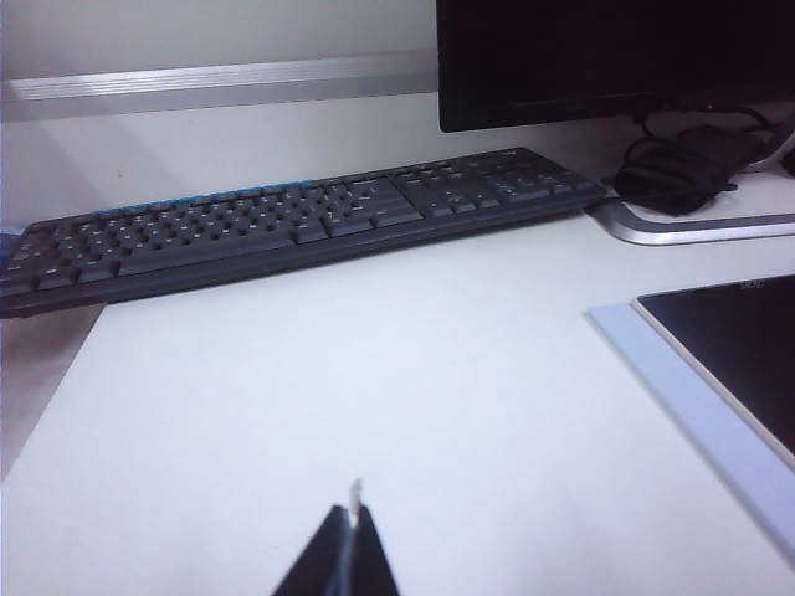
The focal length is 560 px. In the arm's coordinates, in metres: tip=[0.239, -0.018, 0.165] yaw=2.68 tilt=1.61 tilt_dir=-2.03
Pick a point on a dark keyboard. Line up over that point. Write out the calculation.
Dark keyboard: at (297, 222)
Where the gripper would land: below the picture
Gap right in the picture ≈ -0.077 m
Gap up in the picture ≈ 0.320 m
Picture right, in the arm's axes = (cos(yaw), sin(yaw)) = (cos(2.68), sin(2.68)) = (-0.895, 0.445)
Picture up, in the arm's axes = (-sin(yaw), cos(yaw)) = (-0.445, -0.895)
Move = gap right * picture right + gap up * picture up = -0.077 * (-0.895, 0.445) + 0.320 * (-0.445, -0.895) = (-0.073, -0.321) m
New position = tip + move = (0.239, -0.018) + (-0.073, -0.321) = (0.166, -0.339) m
Length of the move = sqrt((-0.073)^2 + (-0.321)^2) = 0.329 m
Lined up already (within 0.02 m)? 0.329 >= 0.02, so no
